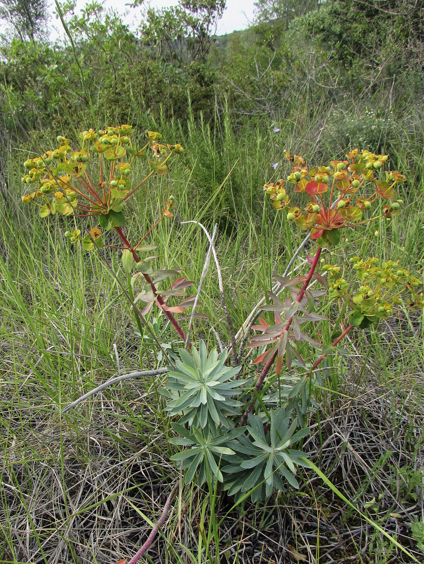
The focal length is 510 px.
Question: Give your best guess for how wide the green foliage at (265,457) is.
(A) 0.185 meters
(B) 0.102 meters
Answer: B

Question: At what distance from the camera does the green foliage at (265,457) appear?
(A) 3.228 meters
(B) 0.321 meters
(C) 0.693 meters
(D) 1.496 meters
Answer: C

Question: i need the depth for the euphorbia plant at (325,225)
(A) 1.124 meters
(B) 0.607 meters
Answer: B

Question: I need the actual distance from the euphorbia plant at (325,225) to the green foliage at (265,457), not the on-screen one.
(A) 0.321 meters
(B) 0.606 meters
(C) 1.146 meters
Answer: A

